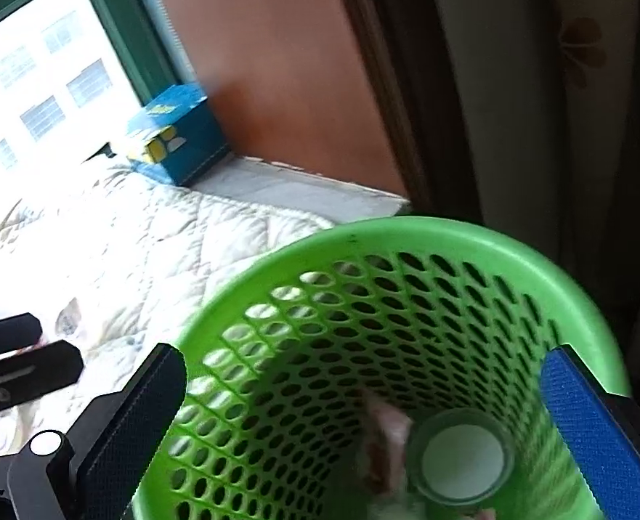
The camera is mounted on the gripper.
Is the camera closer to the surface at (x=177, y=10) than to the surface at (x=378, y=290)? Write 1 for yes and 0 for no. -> 0
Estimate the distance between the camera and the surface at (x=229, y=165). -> 601 mm.
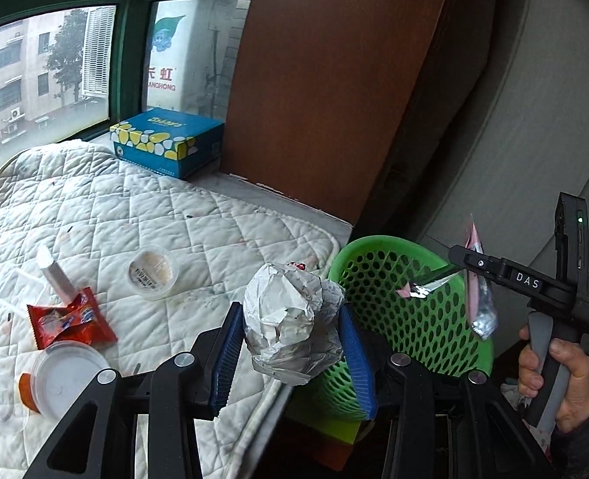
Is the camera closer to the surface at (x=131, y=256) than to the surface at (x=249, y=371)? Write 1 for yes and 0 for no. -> 0
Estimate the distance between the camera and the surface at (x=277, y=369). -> 113 mm.
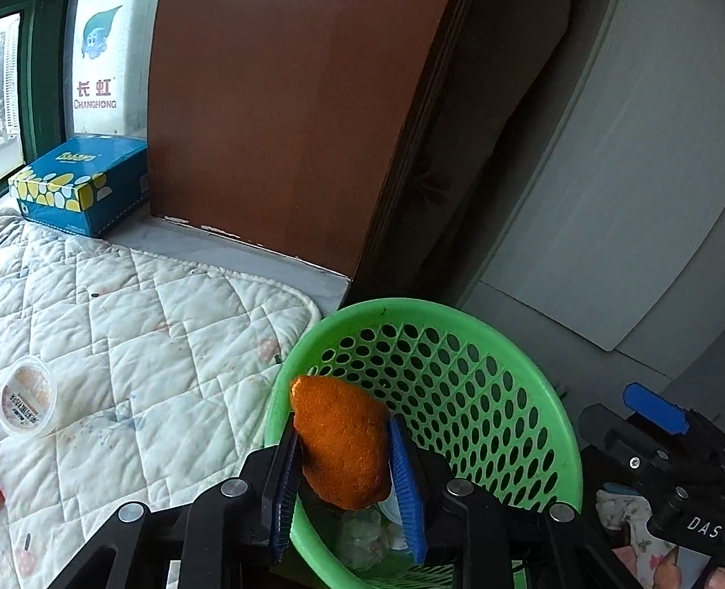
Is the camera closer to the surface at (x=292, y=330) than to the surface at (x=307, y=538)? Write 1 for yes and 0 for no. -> 0
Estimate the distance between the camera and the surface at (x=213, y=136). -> 329 mm.
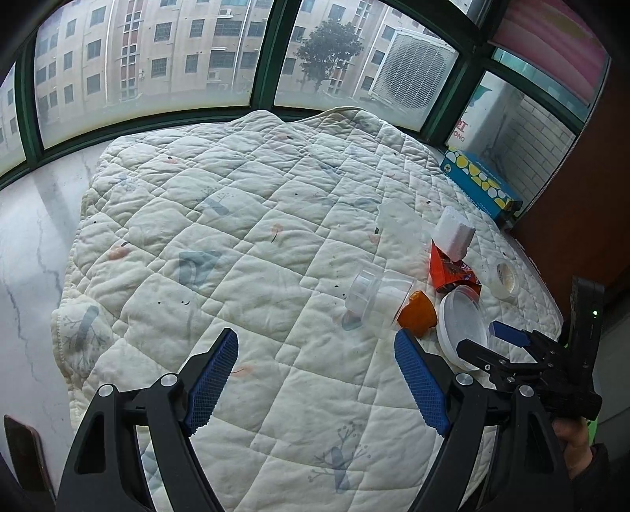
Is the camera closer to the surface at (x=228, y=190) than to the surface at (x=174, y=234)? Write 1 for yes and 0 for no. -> 0
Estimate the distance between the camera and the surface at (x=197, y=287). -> 204 mm.
